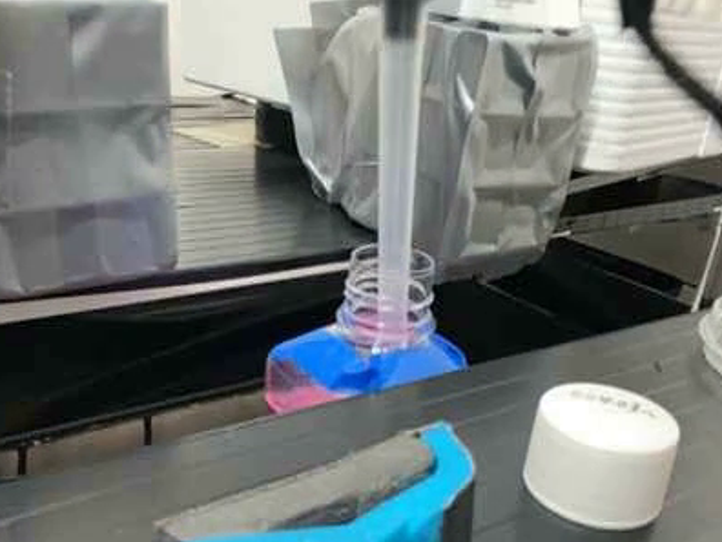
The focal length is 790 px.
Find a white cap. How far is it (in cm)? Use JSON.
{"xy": [600, 457], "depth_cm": 21.3}
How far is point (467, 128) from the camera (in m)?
0.379
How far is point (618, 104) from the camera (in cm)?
43.7
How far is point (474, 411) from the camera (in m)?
0.273
